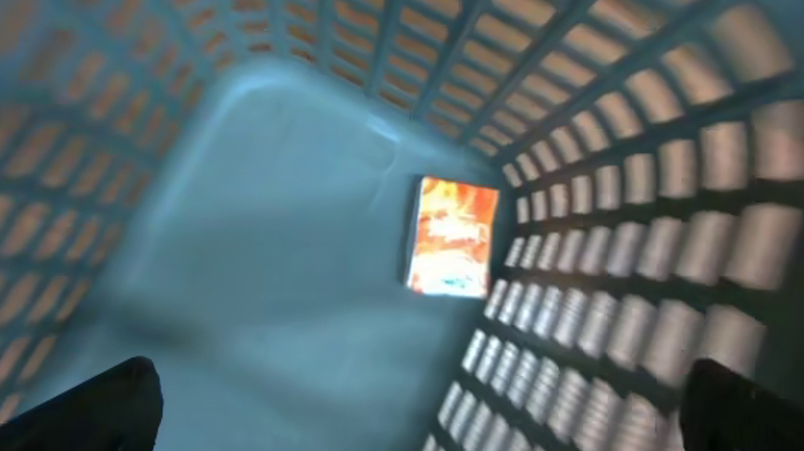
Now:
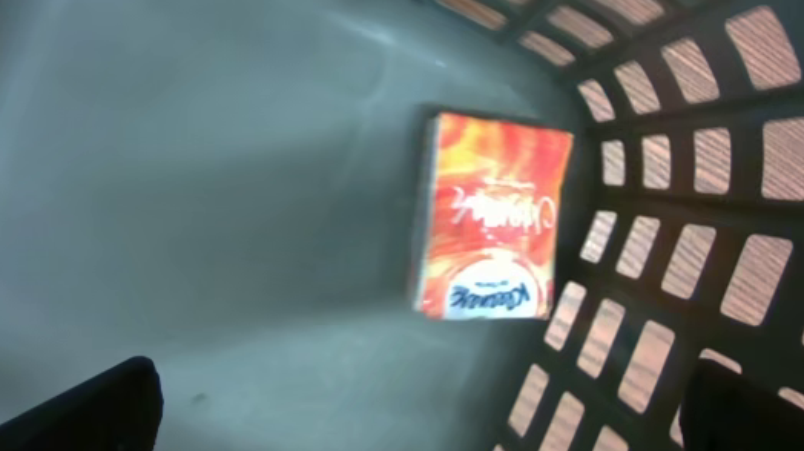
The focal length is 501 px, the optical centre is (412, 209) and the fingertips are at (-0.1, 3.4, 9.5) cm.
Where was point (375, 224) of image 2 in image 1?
[386, 240]
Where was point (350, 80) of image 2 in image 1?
[375, 160]
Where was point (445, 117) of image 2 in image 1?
[426, 178]
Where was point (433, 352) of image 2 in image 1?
[417, 322]
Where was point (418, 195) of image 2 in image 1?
[411, 225]
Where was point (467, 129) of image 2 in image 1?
[438, 185]
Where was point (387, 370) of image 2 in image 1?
[389, 332]
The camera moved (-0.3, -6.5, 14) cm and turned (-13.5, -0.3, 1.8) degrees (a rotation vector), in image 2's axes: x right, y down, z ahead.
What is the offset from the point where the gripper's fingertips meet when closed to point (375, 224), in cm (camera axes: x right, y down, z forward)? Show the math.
Same point in image 1: (386, 240)
Lens distortion: small
With the camera's turn undone = (386, 240) rotated by (13.5, 0.3, -1.8) degrees = (387, 122)
Parallax in y = 122 − 224 = -102 px
Pixels from centre = 122 − 209 = -87 px
Depth = (focal length × move down − pixels from centre × move ahead) ÷ parallax = (501 × (-6.5) − (-87) × 14) ÷ (-102) = (-3256.5 − (-1218)) ÷ (-102) = -2038.5 ÷ (-102) = 20.0 cm
Right of the camera = (x − centre x) × depth ÷ focal length = (375 − 412) × 20.0 ÷ 501 = -1.5 cm
Down from the camera = (y − centre y) × depth ÷ focal length = (224 − 209) × 20.0 ÷ 501 = 0.6 cm
From the fingertips = (right, down, depth) − fingertips = (-1.5, 0.6, 20.0) − (-0.1, 3.4, 9.5) = (-1.4, -2.8, 10.5) cm
Between the fingers? no
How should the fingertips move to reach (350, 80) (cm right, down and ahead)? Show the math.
Same point in image 1: (375, 160)
Lens distortion: small
With the camera's turn undone = (375, 160) rotated by (13.5, 0.3, -1.8) degrees = (372, 37)
Parallax in y = 37 − 80 = -43 px
Pixels from centre = 37 − 209 = -172 px
Depth = (focal length × move down − pixels from centre × move ahead) ÷ parallax = (501 × (-6.5) − (-172) × 14) ÷ (-43) = (-3256.5 − (-2408)) ÷ (-43) = -848.5 ÷ (-43) = 19.7 cm
Right of the camera = (x − centre x) × depth ÷ focal length = (350 − 412) × 19.7 ÷ 501 = -2.4 cm
Down from the camera = (y − centre y) × depth ÷ focal length = (80 − 209) × 19.7 ÷ 501 = -5.1 cm
From the fingertips = (right, down, depth) − fingertips = (-2.4, -5.1, 19.7) − (-0.1, 3.4, 9.5) = (-2.3, -8.5, 10.2) cm
Between the fingers? no
